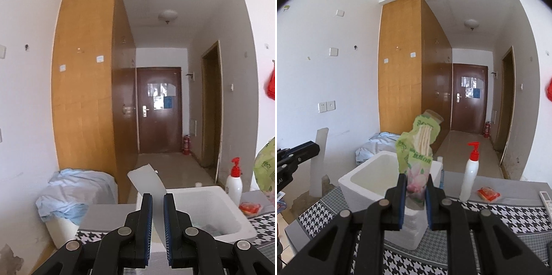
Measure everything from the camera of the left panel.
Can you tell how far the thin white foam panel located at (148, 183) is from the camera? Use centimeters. 13.3cm
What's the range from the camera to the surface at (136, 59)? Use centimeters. 368.3cm
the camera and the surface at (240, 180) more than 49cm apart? No
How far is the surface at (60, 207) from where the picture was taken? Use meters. 1.008m
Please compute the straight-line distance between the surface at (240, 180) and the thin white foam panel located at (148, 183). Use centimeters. 37.1cm
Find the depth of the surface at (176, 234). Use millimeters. 67mm
